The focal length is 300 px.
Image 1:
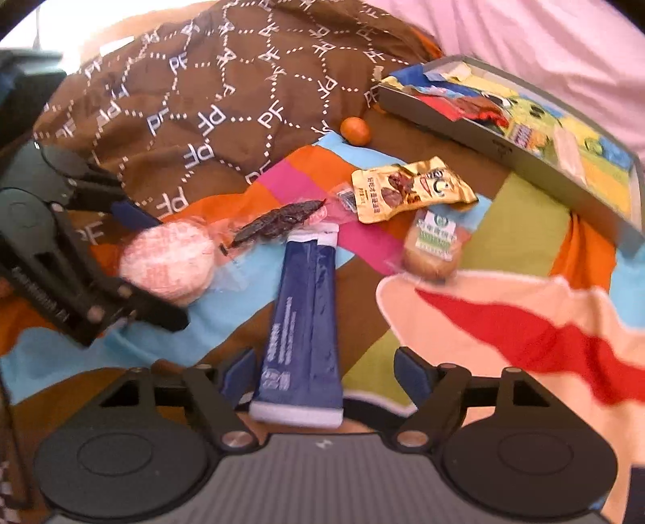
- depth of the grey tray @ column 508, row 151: 0.235 m
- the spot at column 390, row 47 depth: 0.322 m
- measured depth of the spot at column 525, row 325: 0.185 m
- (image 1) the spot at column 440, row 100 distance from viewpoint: 0.273 m
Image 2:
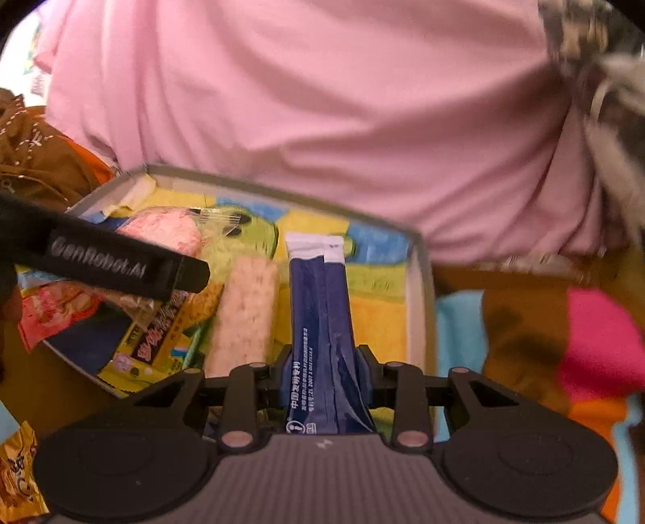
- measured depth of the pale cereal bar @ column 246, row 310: 0.178 m
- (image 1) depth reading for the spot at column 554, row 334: 0.176 m
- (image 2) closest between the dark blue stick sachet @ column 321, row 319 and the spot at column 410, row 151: The dark blue stick sachet @ column 321, row 319
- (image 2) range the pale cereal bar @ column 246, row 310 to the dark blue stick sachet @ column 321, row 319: 0.060 m
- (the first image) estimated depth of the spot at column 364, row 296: 0.210 m
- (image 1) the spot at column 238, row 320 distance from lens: 0.181 m
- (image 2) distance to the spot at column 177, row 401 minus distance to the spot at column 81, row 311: -0.081 m
